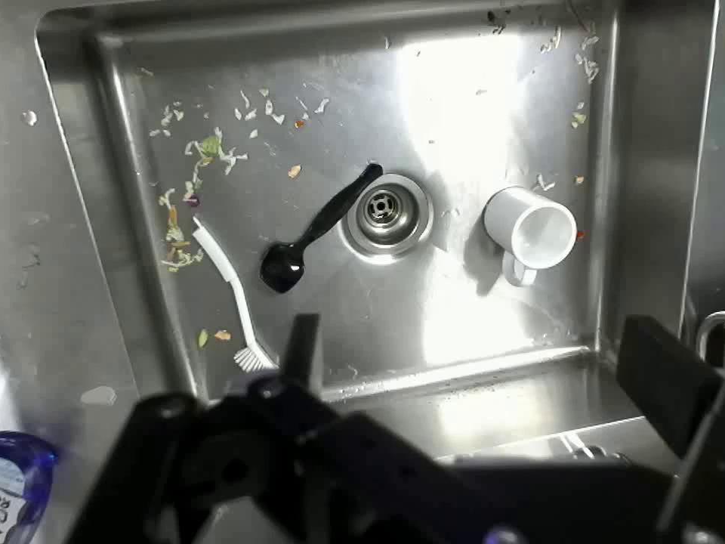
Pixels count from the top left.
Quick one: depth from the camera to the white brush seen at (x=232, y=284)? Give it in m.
0.739
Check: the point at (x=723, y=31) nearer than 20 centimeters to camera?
nope
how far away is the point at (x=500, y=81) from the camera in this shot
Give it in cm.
71.1
